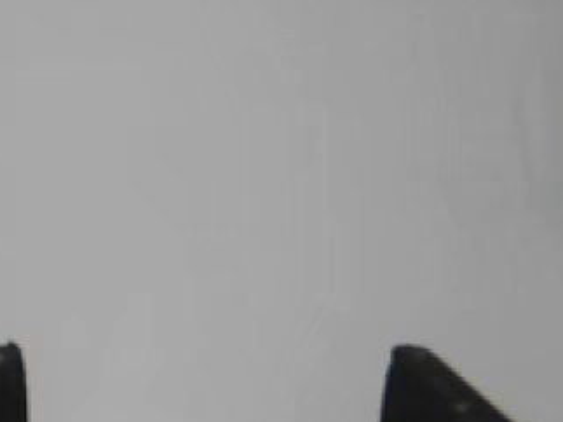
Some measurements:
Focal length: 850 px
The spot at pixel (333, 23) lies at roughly 0.50 metres from the camera.
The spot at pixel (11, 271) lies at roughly 0.36 metres from the camera.
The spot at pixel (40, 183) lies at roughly 0.40 metres from the camera.
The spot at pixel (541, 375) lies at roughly 0.37 metres from the camera.
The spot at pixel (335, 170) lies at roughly 0.42 metres from the camera.
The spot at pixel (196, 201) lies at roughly 0.40 metres from the camera.
